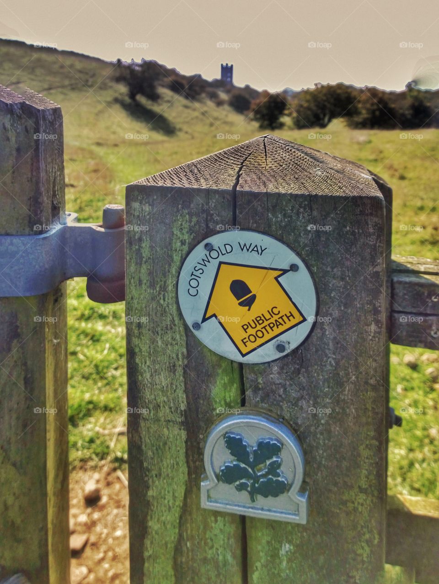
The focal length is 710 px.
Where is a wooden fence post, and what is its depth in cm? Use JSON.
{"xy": [328, 368], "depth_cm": 45.0}
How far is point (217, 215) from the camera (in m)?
0.452
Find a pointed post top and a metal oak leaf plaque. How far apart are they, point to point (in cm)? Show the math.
Pointed post top: at (271, 170), depth: about 47.2 cm
Metal oak leaf plaque: at (254, 469), depth: about 46.3 cm
Difference in the image plane: about 19.7 cm
Depth difference = 47.2 - 46.3 = 0.9 cm
Straight-line distance = sqrt(difference in the image plane^2 + depth difference^2) = sqrt(19.7^2 + 0.9^2) = 19.7 cm
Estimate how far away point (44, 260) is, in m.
0.485
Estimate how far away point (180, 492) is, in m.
0.490
